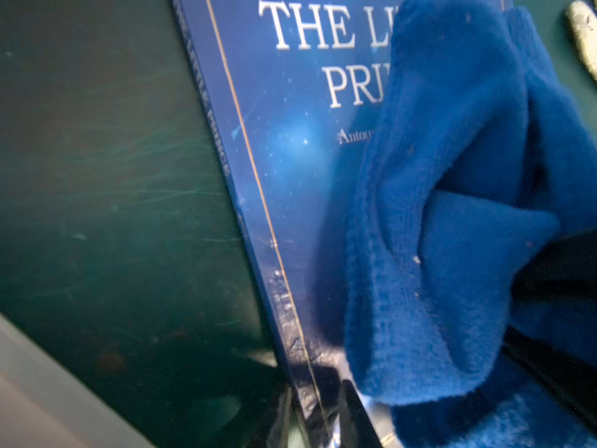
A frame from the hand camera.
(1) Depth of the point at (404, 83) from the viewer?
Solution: I'd say 0.092 m.
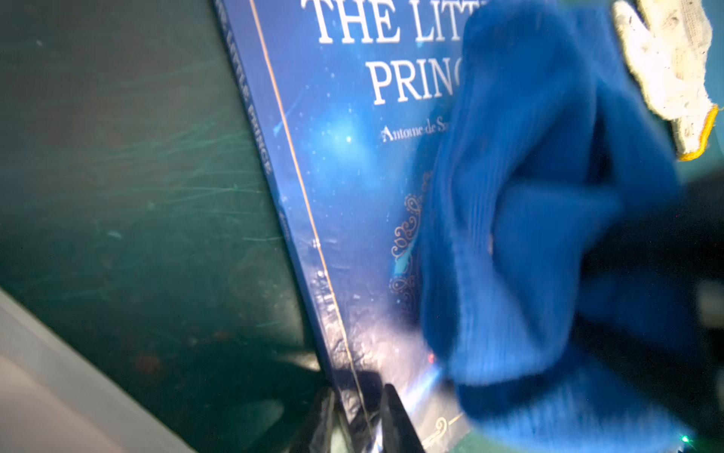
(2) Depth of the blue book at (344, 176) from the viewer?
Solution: I'd say 0.089 m.
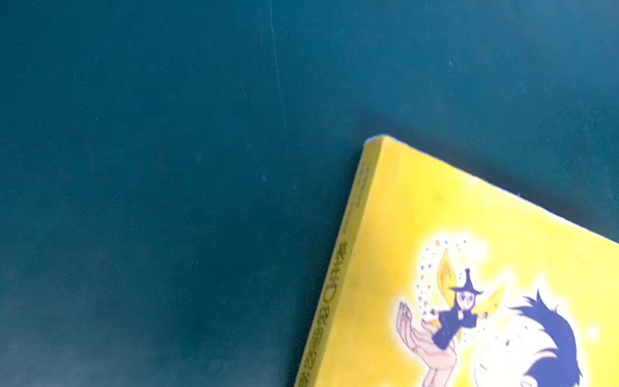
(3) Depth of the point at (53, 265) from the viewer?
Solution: I'd say 0.119 m.
